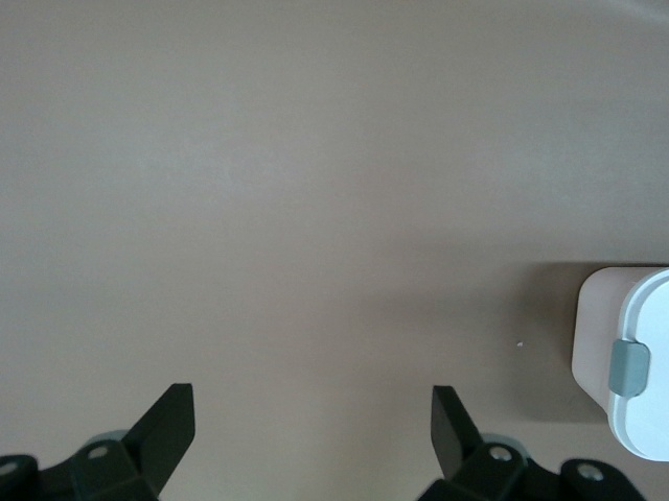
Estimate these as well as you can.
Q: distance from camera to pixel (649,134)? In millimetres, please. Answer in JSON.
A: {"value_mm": 580}
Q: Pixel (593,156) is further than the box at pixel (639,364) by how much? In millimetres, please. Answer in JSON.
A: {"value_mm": 125}
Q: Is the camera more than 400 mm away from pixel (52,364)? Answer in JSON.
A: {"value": true}
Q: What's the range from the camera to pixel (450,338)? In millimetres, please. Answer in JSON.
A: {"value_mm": 624}
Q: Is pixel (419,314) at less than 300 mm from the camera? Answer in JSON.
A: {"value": false}
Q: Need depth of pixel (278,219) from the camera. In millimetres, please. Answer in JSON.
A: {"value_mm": 603}
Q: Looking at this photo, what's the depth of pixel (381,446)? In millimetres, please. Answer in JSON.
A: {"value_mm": 650}
